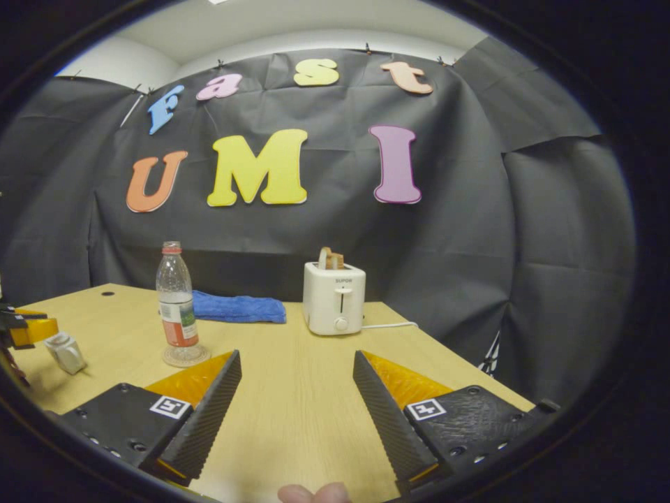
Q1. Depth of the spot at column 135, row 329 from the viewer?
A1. 0.346 m

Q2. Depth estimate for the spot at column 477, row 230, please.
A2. 0.692 m

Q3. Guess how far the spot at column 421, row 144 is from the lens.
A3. 0.696 m

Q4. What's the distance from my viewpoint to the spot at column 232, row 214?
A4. 0.715 m

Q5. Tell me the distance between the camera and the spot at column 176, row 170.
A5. 0.717 m

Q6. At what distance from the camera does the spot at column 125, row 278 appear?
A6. 0.704 m

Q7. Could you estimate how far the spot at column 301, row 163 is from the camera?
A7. 0.713 m

